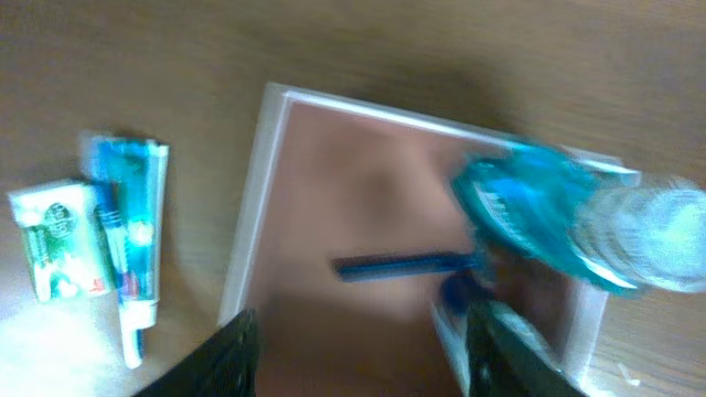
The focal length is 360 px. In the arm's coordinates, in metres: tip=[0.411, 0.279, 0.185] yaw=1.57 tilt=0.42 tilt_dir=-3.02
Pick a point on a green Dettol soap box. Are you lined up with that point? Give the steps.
Green Dettol soap box: pixel (55, 207)
Spot straight below the gripper: (364, 238)
Gap right in the picture ≈ -0.239 m
Gap up in the picture ≈ 0.024 m
Picture right, in the arm's axes = (cos(yaw), sin(yaw)) = (cos(1.57), sin(1.57)) = (0.001, 1.000)
Picture up, in the arm's axes = (-sin(yaw), cos(yaw)) = (-1.000, 0.001)
Move = gap right × picture right + gap up × picture up = -0.239 × (0.001, 1.000) + 0.024 × (-1.000, 0.001) = (-0.024, -0.239) m
Goal = tip + move = (0.411, 0.279) + (-0.024, -0.239) = (0.387, 0.040) m
Distance to move = √((-0.024)² + (-0.239)²) = 0.240 m
Lined up (within 0.02 m)? 0.240 ≥ 0.02, so no
